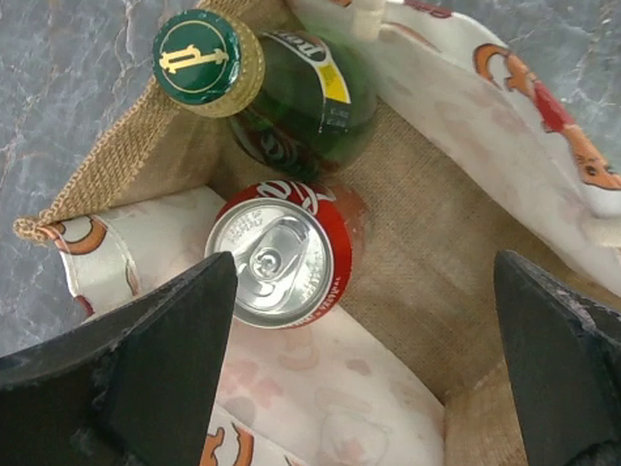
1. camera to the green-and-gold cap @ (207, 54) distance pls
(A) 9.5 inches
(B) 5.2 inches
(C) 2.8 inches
(B) 5.2 inches
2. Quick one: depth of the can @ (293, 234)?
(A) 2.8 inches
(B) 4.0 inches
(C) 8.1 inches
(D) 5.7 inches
(C) 8.1 inches
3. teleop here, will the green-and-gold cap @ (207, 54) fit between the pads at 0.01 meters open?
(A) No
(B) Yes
(A) No
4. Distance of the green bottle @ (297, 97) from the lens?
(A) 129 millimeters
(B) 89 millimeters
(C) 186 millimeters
(C) 186 millimeters
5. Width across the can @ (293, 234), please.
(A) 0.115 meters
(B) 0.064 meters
(B) 0.064 meters
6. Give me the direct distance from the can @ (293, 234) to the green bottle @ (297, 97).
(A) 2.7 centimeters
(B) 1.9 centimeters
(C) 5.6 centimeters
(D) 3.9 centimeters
(C) 5.6 centimeters
